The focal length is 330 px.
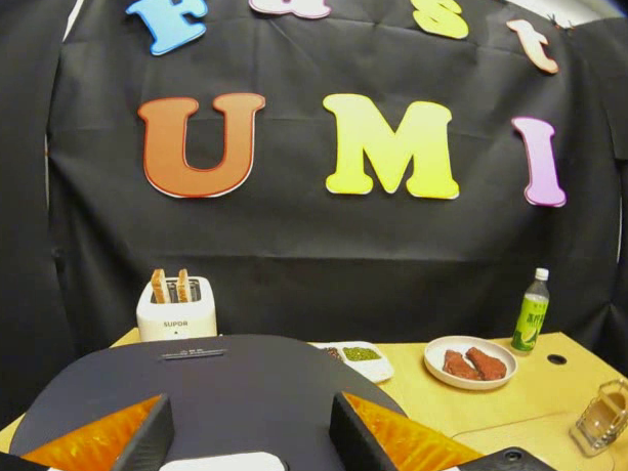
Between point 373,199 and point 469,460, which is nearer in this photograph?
point 469,460

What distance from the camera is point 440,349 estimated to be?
61.9cm

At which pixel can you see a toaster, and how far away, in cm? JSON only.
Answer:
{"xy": [175, 308], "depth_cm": 42.6}

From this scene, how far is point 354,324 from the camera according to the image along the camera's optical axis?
0.79 meters

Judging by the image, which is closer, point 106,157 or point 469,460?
point 469,460

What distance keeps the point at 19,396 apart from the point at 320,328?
33.87 inches

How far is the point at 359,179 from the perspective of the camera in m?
0.78

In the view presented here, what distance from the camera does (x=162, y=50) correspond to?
71.5 centimetres

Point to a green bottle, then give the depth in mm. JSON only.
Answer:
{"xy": [531, 310], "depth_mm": 578}

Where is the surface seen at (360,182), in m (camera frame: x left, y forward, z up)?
(-0.114, 0.782, 0.146)

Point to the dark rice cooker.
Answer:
(223, 388)

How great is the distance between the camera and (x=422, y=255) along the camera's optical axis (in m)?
0.80

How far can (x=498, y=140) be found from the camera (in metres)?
0.80

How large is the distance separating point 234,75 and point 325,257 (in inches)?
22.99

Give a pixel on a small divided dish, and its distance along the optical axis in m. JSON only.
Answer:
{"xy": [362, 355], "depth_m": 0.593}

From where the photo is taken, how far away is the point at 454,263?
0.81 meters

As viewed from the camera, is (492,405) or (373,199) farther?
(373,199)

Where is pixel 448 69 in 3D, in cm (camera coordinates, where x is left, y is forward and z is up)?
(-41.4, 78.5, 55.8)

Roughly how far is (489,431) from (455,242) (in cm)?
55.0

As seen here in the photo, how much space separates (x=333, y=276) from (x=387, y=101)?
0.53 metres

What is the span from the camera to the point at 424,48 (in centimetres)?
77.0
